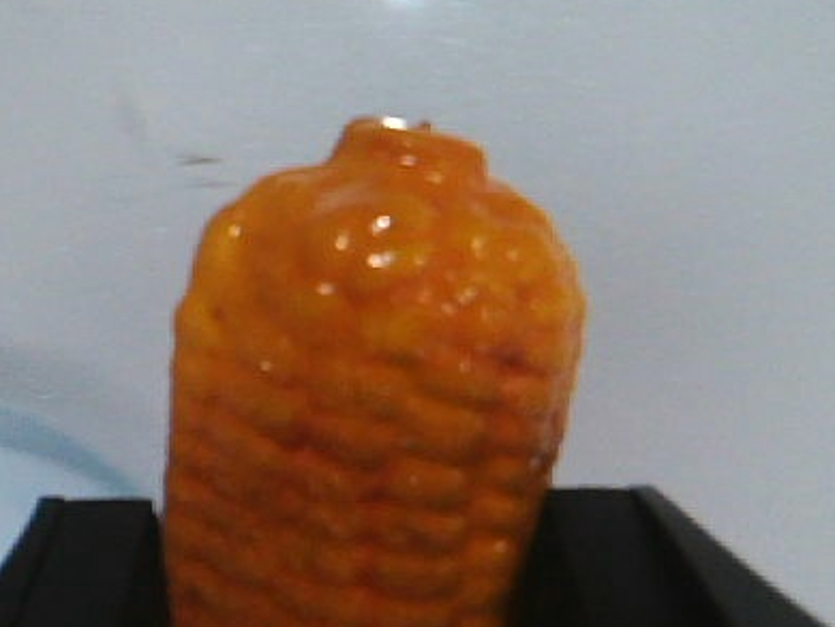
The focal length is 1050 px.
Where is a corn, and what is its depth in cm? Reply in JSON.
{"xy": [384, 307], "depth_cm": 9.1}
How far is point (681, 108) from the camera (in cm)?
25.1
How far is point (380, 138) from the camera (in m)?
0.102
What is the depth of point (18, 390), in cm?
26.2
